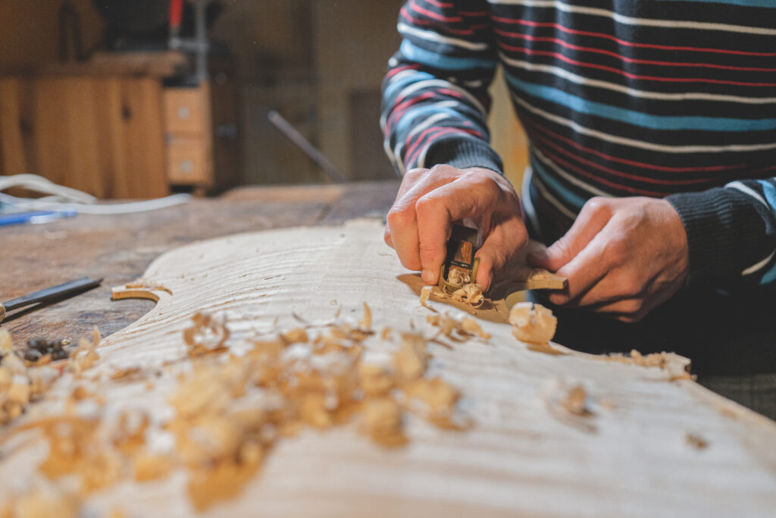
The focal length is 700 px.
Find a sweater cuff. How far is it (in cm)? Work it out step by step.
Location: (709, 233)
Opposite edges: (701, 192), (718, 280)
Apparent span = √((718 - 701)² + (280 - 192)²) = 90 px
Physical span ≈ 7.2 cm
Distance from the camera = focal length · physical span / apparent span = 700 · 7.2 / 90 = 56.0 cm
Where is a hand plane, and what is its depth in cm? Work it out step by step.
Location: (459, 259)
Opposite edges: (451, 293), (467, 227)
Apparent span = √((467 - 451)² + (293 - 227)²) = 68 px
Physical span ≈ 5.2 cm
Distance from the camera = focal length · physical span / apparent span = 700 · 5.2 / 68 = 53.5 cm
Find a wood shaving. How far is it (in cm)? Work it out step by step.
Location: (658, 362)
Opposite edges: (605, 356), (689, 368)
Apparent span = √((689 - 605)² + (368 - 356)²) = 85 px
Physical span ≈ 5.4 cm
Distance from the camera = focal length · physical span / apparent span = 700 · 5.4 / 85 = 44.5 cm
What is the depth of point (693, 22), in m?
0.62
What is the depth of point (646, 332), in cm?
68.8
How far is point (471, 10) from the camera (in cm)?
72.7
